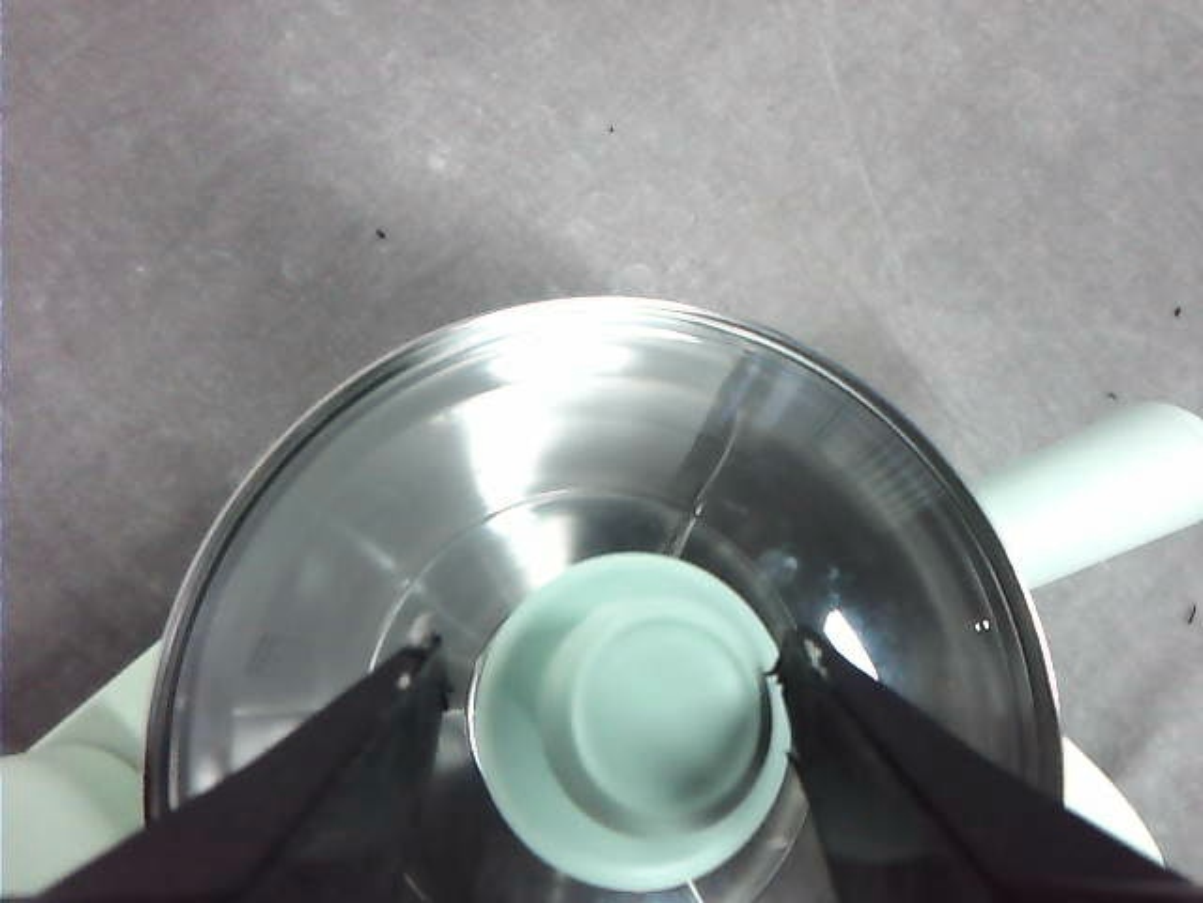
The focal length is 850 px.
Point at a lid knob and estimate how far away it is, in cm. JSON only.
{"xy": [636, 719], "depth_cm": 11.0}
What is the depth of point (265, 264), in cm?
32.1
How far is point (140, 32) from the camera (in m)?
0.343
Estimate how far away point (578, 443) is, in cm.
17.7
